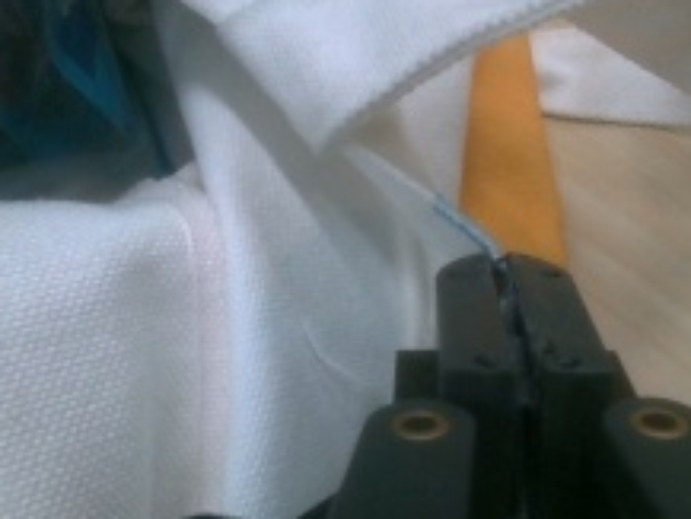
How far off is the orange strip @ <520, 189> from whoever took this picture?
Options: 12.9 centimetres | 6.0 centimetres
12.9 centimetres

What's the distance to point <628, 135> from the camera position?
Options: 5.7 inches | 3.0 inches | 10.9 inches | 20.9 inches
5.7 inches

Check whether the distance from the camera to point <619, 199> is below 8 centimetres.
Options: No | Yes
No

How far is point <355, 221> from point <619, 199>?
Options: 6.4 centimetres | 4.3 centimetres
6.4 centimetres

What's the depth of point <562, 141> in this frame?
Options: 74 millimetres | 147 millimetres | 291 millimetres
147 millimetres

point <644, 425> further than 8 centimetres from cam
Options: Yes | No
No

